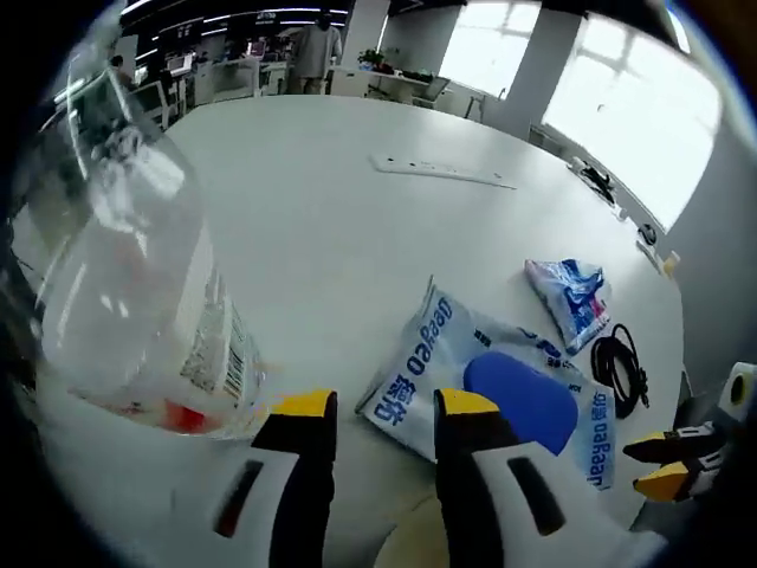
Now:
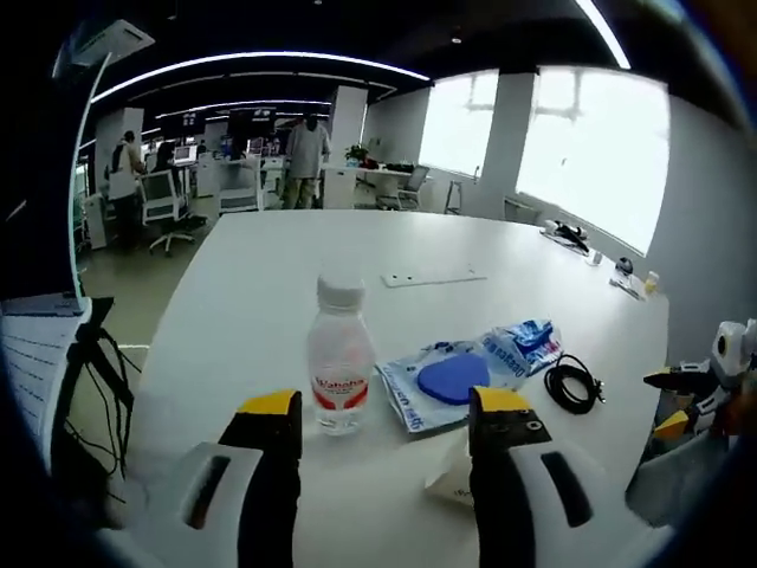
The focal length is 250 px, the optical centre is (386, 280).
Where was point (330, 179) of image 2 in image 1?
[338, 80]
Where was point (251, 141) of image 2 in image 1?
[252, 43]
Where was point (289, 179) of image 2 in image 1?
[292, 78]
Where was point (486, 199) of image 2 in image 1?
[509, 122]
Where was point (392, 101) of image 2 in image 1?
[416, 15]
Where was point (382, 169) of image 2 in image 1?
[398, 75]
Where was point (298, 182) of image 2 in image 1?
[302, 82]
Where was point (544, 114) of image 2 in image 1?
[587, 56]
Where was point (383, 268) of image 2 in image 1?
[376, 149]
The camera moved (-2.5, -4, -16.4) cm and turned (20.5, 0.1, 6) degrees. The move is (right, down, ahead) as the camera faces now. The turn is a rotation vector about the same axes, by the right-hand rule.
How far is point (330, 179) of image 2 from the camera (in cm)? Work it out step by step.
In image 1: (338, 80)
Lens distortion: too large to triangulate
Depth by eye ~ 290.2 cm
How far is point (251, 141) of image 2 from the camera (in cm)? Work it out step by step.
In image 1: (252, 43)
Lens distortion: too large to triangulate
Depth by eye ~ 235.2 cm
